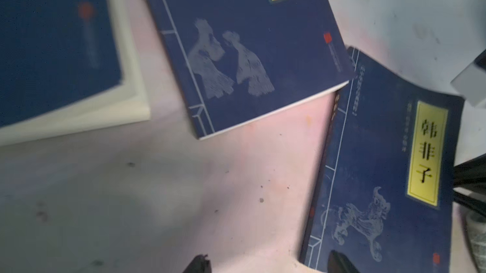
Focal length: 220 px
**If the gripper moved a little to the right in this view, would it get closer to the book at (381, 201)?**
yes

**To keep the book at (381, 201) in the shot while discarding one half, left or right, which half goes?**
left

